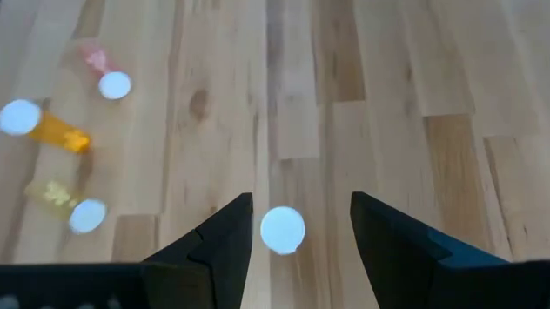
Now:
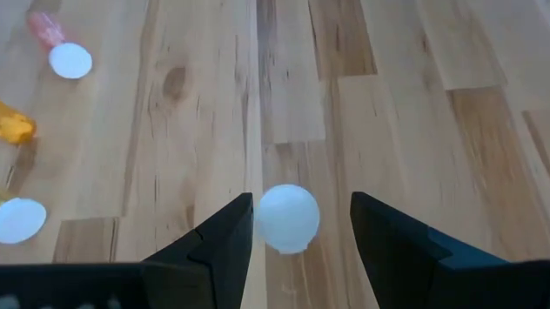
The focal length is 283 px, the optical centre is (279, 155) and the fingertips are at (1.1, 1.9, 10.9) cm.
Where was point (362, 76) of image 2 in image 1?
[353, 101]
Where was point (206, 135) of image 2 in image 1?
[225, 150]
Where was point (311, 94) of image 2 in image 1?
[309, 117]
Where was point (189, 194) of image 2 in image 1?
[212, 197]
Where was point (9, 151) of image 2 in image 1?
[72, 158]
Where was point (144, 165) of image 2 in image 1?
[176, 173]
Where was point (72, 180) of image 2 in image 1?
[122, 184]
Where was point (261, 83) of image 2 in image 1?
[269, 106]
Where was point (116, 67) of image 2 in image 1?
[149, 88]
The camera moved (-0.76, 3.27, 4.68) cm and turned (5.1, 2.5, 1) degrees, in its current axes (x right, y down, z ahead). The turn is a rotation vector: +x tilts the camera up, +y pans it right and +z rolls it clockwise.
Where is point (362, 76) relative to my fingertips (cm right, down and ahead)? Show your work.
In image 1: (353, 101)
Lens distortion: small
Without the rotation = (353, 101) rotated by (-5.1, -2.5, -1) degrees = (338, 126)
Disparity in y = 126 - 76 = 50 px
Pixels from centre = 126 - 155 = -29 px
Depth = (focal length * move down - pixels from centre * move ahead) / disparity = (283 * 3.27 - (-29) * 4.68) / 50 = (925.41 - (-135.72)) / 50 = 1061.13 / 50 = 21.2 cm
Right of the camera = (x - centre x) * depth / focal length = (362 - 279) * 21.2 / 283 = 6.2 cm
Down from the camera = (y - centre y) * depth / focal length = (76 - 155) * 21.2 / 283 = -5.9 cm
Offset = (right, down, depth) - fingertips = (6.2, -5.9, 21.2) - (1.1, 1.9, 10.9) = (5.1, -7.8, 10.3) cm
Between the fingers? no
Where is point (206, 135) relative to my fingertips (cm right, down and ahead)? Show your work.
In image 1: (225, 150)
Lens distortion: small
Without the rotation = (225, 150) rotated by (-5.1, -2.5, -1) degrees = (212, 176)
Disparity in y = 176 - 135 = 41 px
Pixels from centre = 176 - 155 = 21 px
Depth = (focal length * move down - pixels from centre * move ahead) / disparity = (283 * 3.27 - 21 * 4.68) / 41 = (925.41 - 98.28) / 41 = 827.13 / 41 = 20.2 cm
Right of the camera = (x - centre x) * depth / focal length = (206 - 279) * 20.2 / 283 = -5.2 cm
Down from the camera = (y - centre y) * depth / focal length = (135 - 155) * 20.2 / 283 = -1.4 cm
Offset = (right, down, depth) - fingertips = (-5.2, -1.4, 20.2) - (1.1, 1.9, 10.9) = (-6.3, -3.3, 9.3) cm
Between the fingers? no
